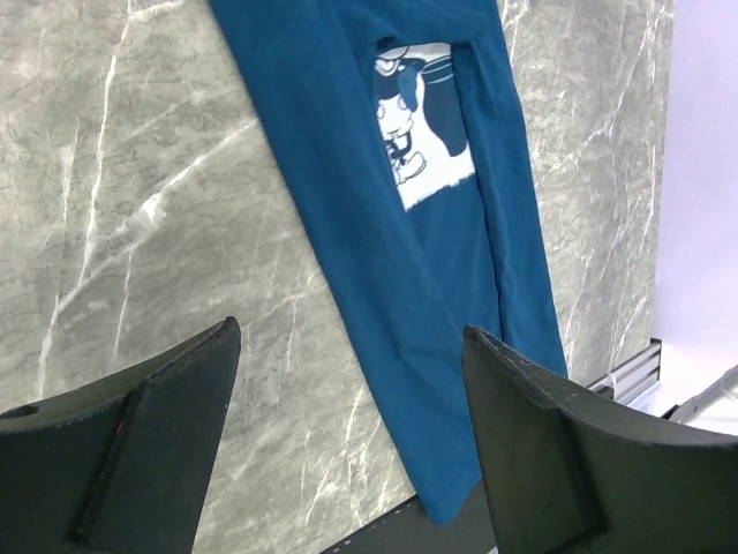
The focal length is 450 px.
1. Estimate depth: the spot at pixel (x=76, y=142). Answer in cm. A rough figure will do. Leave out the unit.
21
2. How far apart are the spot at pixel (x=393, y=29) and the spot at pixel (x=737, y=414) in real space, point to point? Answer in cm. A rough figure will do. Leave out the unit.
43
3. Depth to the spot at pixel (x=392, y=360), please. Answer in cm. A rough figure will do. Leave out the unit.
35
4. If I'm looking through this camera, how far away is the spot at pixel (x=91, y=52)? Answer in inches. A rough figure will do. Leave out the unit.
8
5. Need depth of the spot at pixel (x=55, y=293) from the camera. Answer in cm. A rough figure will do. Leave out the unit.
21
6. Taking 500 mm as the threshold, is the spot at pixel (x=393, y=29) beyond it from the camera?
no
